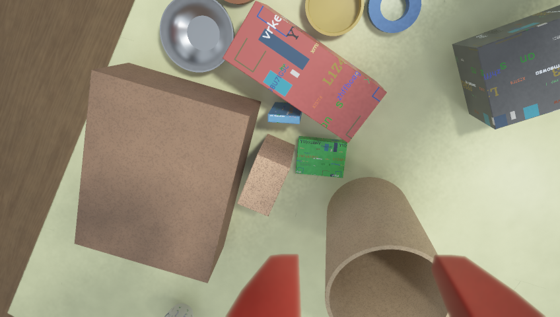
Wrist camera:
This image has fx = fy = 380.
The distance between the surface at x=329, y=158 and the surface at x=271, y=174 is 4 inches.
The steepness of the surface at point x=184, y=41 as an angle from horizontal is 28°.
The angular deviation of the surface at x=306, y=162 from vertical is 90°.
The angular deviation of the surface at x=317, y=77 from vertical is 90°.
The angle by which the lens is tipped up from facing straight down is 20°.
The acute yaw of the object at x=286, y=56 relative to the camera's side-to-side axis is 33°.
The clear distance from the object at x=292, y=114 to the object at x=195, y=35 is 3 inches.
